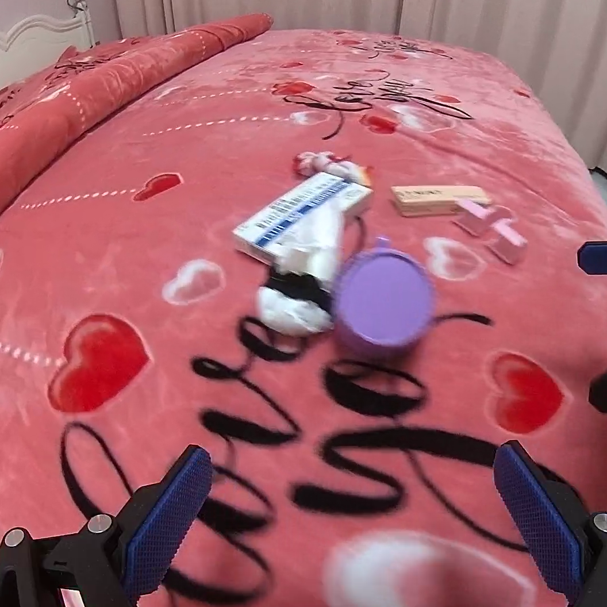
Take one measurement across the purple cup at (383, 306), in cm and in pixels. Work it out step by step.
Physical span ≈ 5.6 cm
Opposite edges: (341, 271), (421, 337)
Span in the image = √((421 - 341)² + (337 - 271)²) = 104 px
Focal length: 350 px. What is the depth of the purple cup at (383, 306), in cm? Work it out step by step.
Depth = focal length · physical span / span in the image = 350 · 5.6 / 104 = 18.8 cm
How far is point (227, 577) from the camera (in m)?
0.147
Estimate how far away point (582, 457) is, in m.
0.183
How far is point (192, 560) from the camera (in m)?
0.150
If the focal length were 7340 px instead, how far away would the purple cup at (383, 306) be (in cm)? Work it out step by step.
Depth = focal length · physical span / span in the image = 7340 · 5.6 / 104 = 395.2 cm
